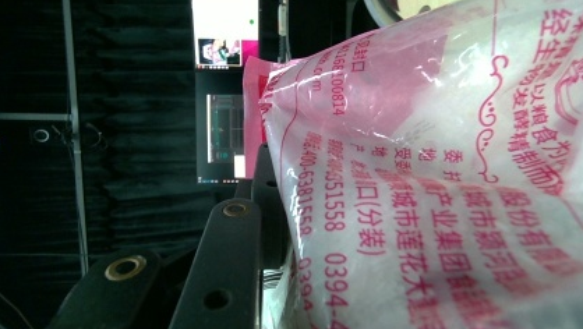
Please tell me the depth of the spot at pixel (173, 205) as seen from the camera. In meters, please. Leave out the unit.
2.13

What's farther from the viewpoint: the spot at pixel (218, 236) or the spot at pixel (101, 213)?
spot at pixel (101, 213)

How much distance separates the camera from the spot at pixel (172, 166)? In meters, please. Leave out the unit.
2.10

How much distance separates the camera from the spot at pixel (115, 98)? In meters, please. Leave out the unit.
2.03

